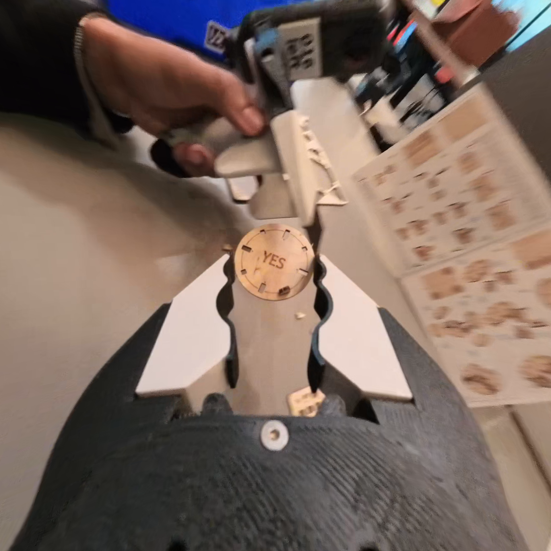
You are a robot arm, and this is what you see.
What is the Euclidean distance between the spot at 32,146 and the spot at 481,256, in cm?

It's about 47.0 centimetres.

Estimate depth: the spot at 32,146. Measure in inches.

I'd say 7.3 inches.

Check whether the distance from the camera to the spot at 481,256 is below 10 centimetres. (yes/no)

No

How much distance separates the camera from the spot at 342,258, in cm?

The spot at 342,258 sits about 30.7 centimetres away.

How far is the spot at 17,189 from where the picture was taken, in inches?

Roughly 6.7 inches.

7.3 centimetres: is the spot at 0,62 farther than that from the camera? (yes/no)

Yes

